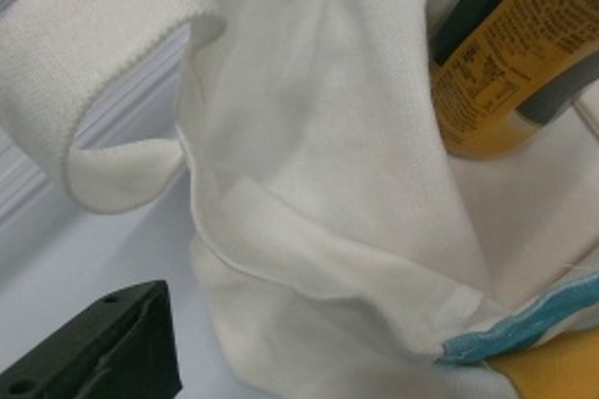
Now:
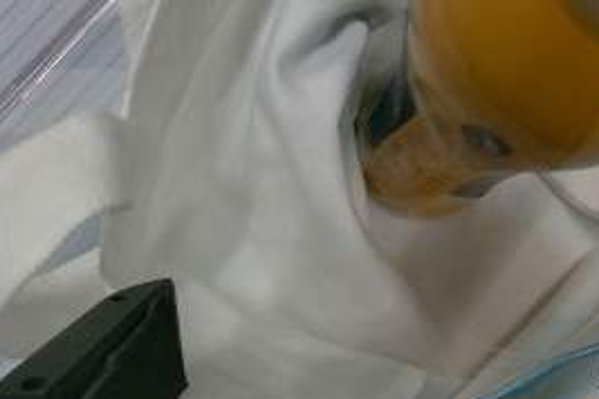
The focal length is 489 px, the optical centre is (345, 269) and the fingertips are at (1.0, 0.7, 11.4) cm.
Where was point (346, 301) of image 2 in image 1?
[410, 205]
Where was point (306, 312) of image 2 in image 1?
[362, 221]
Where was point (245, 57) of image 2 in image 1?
out of view
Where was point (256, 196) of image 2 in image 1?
[321, 95]
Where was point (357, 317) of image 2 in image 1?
[419, 223]
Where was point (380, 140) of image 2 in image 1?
[447, 54]
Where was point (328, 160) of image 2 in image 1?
[412, 40]
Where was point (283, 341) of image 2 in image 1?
[338, 246]
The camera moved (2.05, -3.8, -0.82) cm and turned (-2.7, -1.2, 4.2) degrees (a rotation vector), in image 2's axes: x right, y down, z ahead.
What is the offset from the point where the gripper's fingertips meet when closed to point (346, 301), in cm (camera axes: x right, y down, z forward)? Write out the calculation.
Match in image 1: (410, 205)
Lens distortion: small
Without the rotation = (410, 205) rotated by (2.7, 1.2, -4.2) degrees = (415, 176)
Parallax in y = 176 − 301 = -125 px
Pixels from centre = 176 − 269 = -93 px
Depth = (focal length × move down − pixels from centre × move ahead) ÷ parallax = (489 × (-3.8) − (-93) × (-0.82)) ÷ (-125) = (-1858.2 − 76.26) ÷ (-125) = -1934.46 ÷ (-125) = 15.5 cm
Right of the camera = (x − centre x) × depth ÷ focal length = (346 − 345) × 15.5 ÷ 489 = 0.0 cm
Down from the camera = (y − centre y) × depth ÷ focal length = (301 − 269) × 15.5 ÷ 489 = 1.0 cm
From the fingertips = (right, down, depth) − fingertips = (0.0, 1.0, 15.5) − (1.0, 0.7, 11.4) = (-1.0, 0.3, 4.1) cm
Would closing now pinch that exact spot? no
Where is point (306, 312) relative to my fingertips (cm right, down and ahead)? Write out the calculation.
Match in image 1: (362, 221)
Lens distortion: small
Without the rotation = (362, 221) rotated by (2.7, 1.2, -4.2) degrees = (368, 196)
Parallax in y = 196 − 312 = -116 px
Pixels from centre = 196 − 269 = -73 px
Depth = (focal length × move down − pixels from centre × move ahead) ÷ parallax = (489 × (-3.8) − (-73) × (-0.82)) ÷ (-116) = (-1858.2 − 59.86) ÷ (-116) = -1918.06 ÷ (-116) = 16.5 cm
Right of the camera = (x − centre x) × depth ÷ focal length = (306 − 345) × 16.5 ÷ 489 = -1.3 cm
Down from the camera = (y − centre y) × depth ÷ focal length = (312 − 269) × 16.5 ÷ 489 = 1.5 cm
From the fingertips = (right, down, depth) − fingertips = (-1.3, 1.5, 16.5) − (1.0, 0.7, 11.4) = (-2.3, 0.8, 5.1) cm
Would closing now pinch that exact spot? no
